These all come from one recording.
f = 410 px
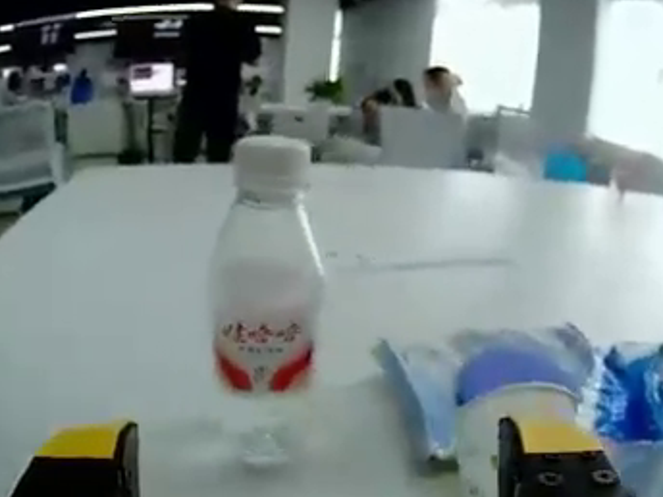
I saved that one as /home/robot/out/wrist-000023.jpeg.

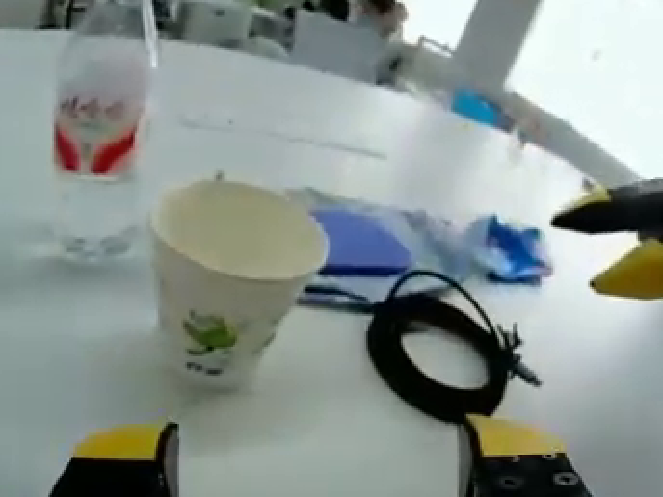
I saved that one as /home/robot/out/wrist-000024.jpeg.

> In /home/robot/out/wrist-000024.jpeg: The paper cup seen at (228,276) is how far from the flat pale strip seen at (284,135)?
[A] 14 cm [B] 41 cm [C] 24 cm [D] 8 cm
B
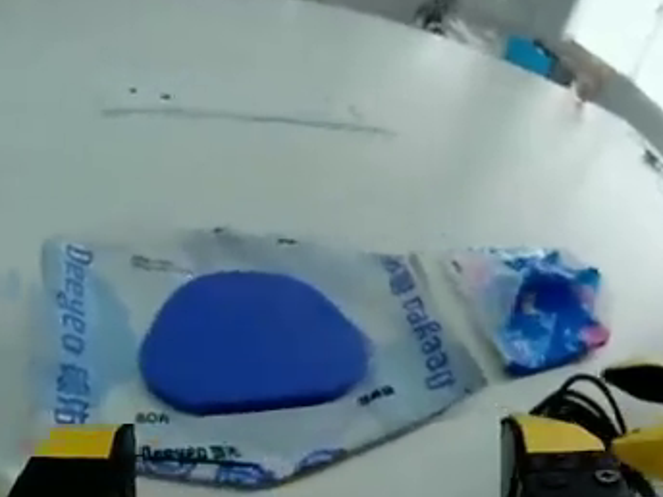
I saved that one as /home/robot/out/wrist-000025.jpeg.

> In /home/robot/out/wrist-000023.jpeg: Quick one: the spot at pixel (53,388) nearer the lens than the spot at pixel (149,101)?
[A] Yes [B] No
A
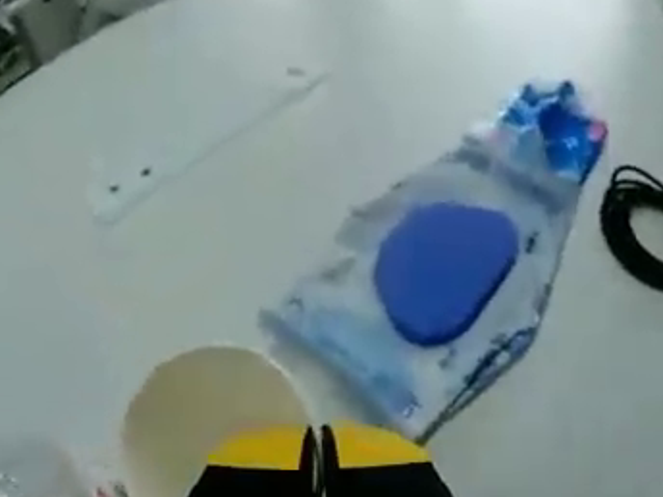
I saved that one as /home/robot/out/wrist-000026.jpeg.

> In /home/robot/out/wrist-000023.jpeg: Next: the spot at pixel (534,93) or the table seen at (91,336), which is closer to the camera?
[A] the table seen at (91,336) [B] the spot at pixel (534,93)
A
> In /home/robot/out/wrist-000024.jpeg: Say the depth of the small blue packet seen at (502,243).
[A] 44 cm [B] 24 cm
A
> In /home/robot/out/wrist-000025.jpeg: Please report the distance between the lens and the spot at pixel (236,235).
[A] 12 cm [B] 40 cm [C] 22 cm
C
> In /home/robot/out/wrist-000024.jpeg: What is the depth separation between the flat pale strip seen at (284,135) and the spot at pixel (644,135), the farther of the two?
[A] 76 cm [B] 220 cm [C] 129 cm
C
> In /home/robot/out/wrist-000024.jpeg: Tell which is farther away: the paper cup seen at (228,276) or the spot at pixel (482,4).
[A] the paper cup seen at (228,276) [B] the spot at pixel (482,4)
B
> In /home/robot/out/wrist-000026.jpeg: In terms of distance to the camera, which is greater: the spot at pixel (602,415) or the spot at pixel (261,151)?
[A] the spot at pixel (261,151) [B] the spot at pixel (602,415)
A
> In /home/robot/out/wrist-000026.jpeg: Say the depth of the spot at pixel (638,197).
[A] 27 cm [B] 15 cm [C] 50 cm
A
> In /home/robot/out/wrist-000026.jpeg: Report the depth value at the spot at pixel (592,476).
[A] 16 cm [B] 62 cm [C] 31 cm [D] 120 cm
A
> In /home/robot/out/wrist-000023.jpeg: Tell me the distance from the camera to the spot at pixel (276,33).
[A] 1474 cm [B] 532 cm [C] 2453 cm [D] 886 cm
B
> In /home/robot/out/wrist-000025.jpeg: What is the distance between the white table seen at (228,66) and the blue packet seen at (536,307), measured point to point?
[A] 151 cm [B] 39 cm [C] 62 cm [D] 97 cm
B
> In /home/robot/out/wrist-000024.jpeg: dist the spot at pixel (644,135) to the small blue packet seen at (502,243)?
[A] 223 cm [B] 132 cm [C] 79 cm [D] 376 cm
A
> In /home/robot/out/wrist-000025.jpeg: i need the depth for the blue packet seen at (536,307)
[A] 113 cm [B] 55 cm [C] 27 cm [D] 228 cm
C
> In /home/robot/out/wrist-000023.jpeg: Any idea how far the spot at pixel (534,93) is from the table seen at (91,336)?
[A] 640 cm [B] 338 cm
B
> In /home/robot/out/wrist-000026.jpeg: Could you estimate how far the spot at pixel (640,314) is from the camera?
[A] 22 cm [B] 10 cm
A
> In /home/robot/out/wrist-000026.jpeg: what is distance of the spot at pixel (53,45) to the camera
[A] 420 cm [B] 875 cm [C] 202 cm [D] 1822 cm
C
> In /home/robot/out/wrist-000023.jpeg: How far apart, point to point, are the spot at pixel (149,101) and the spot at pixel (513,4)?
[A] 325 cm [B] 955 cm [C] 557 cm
A
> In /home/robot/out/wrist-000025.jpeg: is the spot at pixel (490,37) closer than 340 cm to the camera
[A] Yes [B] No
A
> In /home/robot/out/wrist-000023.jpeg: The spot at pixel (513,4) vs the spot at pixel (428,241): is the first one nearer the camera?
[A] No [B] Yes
A
